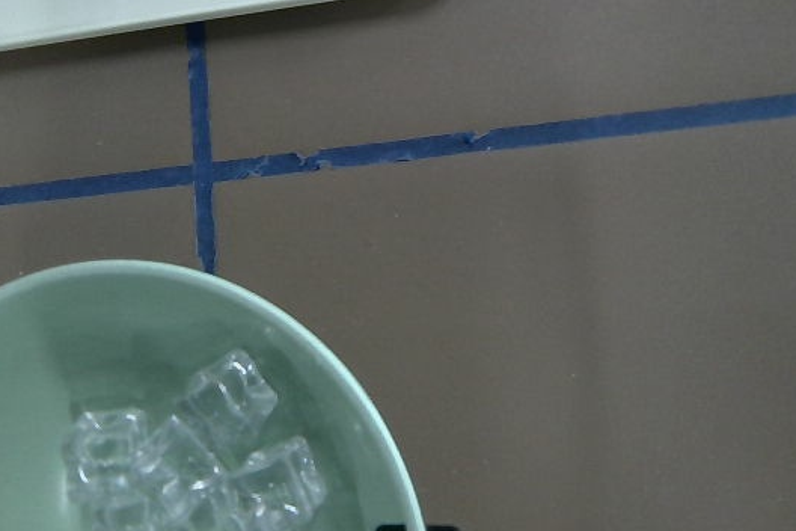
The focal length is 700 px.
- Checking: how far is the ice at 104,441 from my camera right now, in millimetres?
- 194 mm.
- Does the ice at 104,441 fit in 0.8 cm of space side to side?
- Nope.
